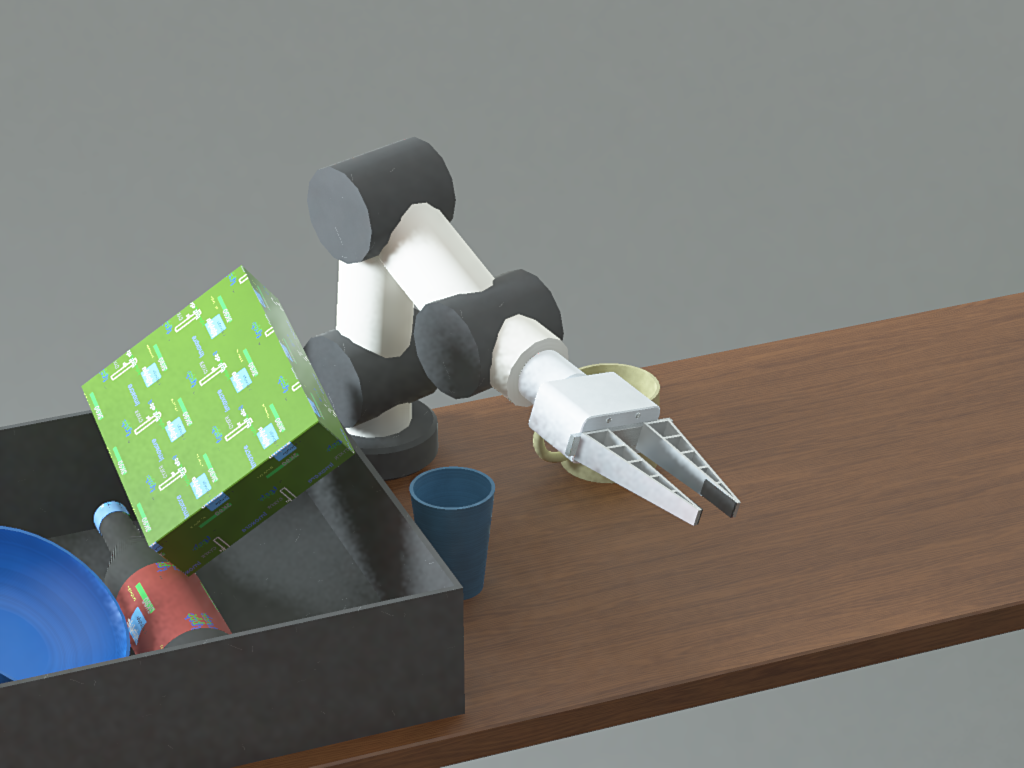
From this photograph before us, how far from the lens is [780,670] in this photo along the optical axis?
2.63 metres

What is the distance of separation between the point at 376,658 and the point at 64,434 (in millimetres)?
423

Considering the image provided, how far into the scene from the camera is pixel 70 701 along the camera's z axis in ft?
7.88

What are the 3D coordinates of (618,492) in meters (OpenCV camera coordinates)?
(0.097, 0.099, 2.864)

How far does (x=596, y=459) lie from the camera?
261.4 centimetres

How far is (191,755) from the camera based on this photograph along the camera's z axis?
2.47 m

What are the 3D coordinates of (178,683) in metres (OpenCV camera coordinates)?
(-0.258, 0.231, 2.431)

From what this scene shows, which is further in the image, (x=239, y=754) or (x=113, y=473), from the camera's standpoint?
(x=113, y=473)

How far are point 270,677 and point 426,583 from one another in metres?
0.17

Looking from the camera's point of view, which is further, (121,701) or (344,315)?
(344,315)

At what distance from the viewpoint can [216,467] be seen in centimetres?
256.3

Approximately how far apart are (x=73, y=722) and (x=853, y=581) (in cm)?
71.2

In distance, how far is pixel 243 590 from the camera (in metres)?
2.71

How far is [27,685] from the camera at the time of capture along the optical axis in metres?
2.38

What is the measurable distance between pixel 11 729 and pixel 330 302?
293.0 centimetres

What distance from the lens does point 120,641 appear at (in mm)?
2515

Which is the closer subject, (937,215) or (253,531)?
(253,531)

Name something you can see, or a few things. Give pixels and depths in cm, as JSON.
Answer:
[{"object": "cup", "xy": [456, 520], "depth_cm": 265.3}]
